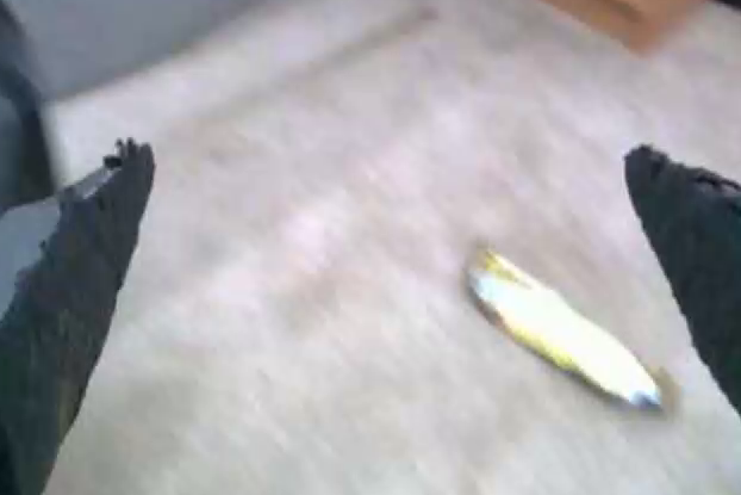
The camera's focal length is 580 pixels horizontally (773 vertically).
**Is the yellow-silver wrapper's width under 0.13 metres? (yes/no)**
yes

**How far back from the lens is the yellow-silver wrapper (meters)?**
That's 0.576 metres.

